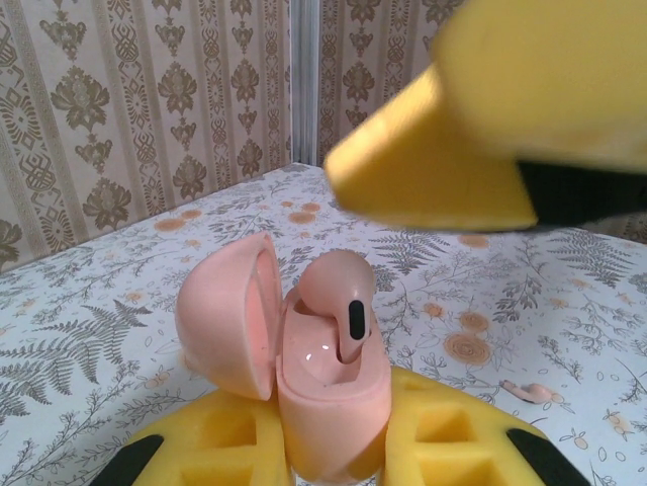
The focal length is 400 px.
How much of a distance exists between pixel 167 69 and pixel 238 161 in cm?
20.4

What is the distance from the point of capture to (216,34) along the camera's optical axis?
0.610 m

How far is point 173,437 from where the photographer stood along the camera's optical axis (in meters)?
0.063

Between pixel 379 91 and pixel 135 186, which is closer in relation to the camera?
pixel 135 186

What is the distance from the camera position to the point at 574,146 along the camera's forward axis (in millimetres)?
44

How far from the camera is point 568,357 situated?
0.336 m

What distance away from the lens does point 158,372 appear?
0.308 metres

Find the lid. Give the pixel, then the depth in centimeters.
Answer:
(228, 315), 6.0 centimeters

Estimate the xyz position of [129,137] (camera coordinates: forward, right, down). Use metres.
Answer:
(0.540, -0.272, -0.147)

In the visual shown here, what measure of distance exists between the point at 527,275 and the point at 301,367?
0.449 m

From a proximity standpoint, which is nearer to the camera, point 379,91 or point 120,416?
point 120,416

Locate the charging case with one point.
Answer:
(324, 405)

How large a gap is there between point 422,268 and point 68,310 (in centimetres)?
36.8

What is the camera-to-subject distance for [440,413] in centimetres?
6.9

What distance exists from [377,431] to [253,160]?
73.5 centimetres

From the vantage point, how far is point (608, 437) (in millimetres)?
268

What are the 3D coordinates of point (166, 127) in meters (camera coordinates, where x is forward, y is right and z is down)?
(0.584, -0.239, -0.173)

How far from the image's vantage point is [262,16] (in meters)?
0.676

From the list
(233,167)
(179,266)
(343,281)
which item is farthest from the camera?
(233,167)
